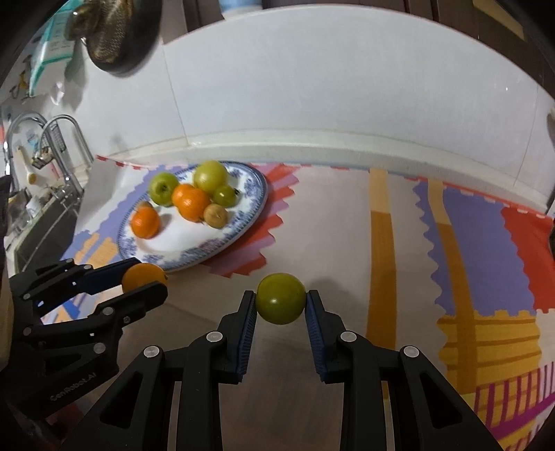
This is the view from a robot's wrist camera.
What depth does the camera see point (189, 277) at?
19.4 cm.
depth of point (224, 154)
32.3 cm.
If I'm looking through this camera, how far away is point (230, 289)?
18.2 cm.
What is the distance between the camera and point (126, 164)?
37.4 cm.
